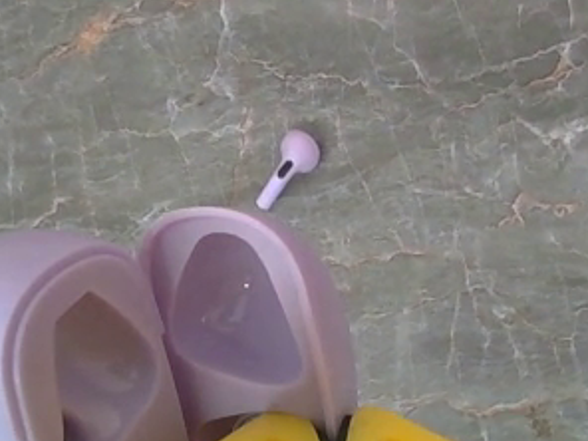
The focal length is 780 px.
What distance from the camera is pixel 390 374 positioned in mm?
278

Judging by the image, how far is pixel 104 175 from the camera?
324mm

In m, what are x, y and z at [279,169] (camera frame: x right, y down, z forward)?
(-0.005, -0.019, 0.286)

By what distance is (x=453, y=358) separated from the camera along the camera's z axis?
0.271 metres

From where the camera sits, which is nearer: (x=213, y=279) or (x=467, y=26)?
(x=213, y=279)

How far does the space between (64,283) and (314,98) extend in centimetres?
23.0

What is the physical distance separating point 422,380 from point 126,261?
20.6cm

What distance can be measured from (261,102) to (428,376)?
12.2 cm

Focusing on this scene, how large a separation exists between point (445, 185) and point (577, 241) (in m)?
0.049

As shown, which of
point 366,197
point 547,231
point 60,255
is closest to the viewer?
point 60,255

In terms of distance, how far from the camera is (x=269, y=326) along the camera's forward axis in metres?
0.091

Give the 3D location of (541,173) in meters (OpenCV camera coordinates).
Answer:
(0.087, -0.016, 0.269)

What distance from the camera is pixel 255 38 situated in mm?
310

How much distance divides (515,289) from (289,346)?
19.4 cm

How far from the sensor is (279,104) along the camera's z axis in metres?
0.303

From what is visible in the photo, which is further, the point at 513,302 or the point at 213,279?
the point at 513,302

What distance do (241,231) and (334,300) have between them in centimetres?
1.5

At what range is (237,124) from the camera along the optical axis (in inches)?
12.12

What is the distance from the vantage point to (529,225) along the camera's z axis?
0.880 ft

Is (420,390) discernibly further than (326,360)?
Yes

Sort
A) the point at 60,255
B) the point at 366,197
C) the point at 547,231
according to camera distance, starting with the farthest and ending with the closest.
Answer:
1. the point at 366,197
2. the point at 547,231
3. the point at 60,255

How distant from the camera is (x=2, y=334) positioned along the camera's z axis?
7.2cm

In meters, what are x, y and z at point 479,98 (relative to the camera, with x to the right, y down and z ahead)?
(0.068, -0.045, 0.278)
